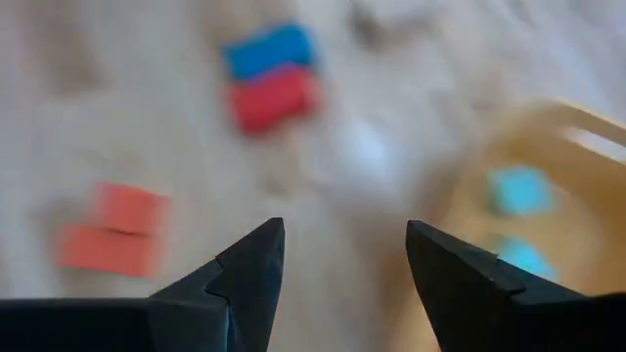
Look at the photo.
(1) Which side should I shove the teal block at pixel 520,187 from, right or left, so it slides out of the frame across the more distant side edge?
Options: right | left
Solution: right
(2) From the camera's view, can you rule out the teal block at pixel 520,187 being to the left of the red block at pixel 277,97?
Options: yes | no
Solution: yes
